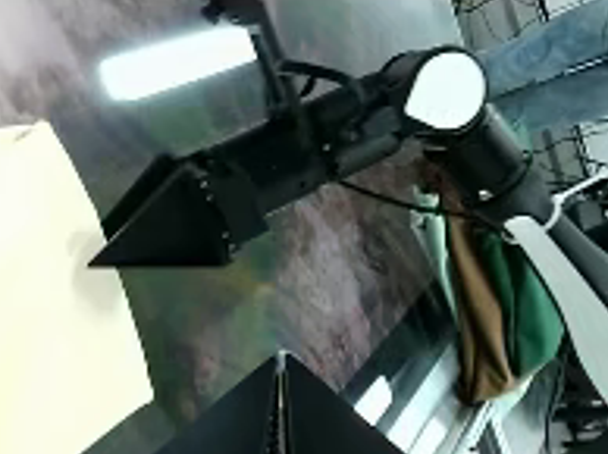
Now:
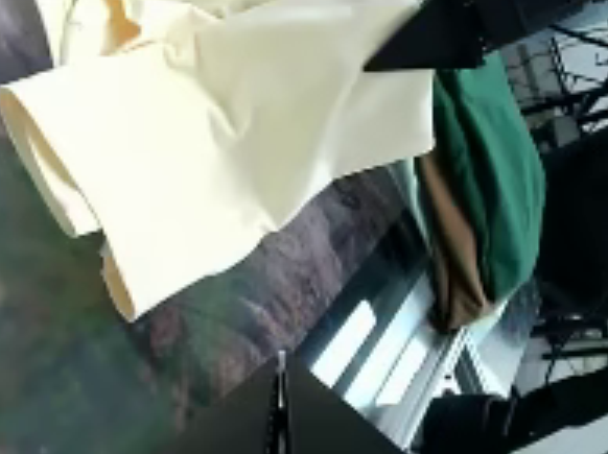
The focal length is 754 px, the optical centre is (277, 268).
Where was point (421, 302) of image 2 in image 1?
[447, 373]
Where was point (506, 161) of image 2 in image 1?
hidden
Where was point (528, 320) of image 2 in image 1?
[550, 403]
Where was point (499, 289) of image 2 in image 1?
[525, 364]
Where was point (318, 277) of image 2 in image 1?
[348, 335]
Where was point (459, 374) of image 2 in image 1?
[482, 449]
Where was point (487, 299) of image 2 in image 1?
[512, 373]
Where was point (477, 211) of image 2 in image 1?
[505, 285]
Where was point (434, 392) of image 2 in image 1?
out of view
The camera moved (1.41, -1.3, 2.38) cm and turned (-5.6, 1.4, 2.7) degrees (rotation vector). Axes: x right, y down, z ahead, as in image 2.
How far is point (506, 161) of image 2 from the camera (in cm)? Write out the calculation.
Same point in image 1: hidden, so can't triangulate
Estimated depth ≈ 90.4 cm
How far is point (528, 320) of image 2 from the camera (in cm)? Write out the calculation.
Same point in image 1: (550, 403)
Lens distortion: small
Corrected for the turn = (550, 403) rotated by (5.6, -1.4, -2.7) degrees = (530, 315)
Parallax in y = 315 - 320 = -5 px, too small to triangulate
Estimated depth ≈ 123.4 cm
